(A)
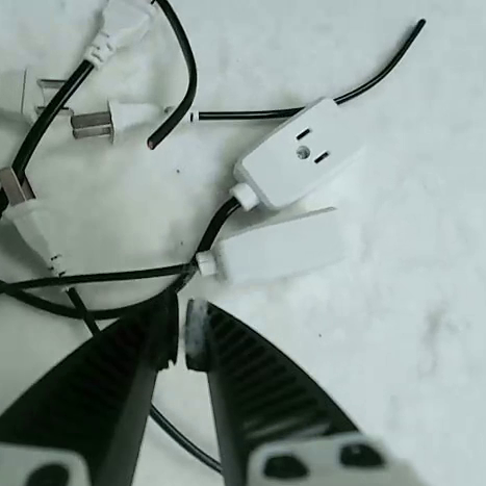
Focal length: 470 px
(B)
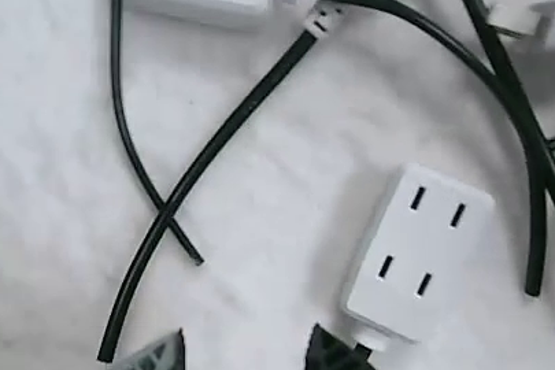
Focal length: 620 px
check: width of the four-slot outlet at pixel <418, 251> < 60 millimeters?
Yes

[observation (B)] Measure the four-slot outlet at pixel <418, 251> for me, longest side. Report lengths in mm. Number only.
51

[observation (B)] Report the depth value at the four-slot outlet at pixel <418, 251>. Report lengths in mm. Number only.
189

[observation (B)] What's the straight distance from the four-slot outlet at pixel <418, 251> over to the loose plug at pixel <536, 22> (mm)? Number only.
74

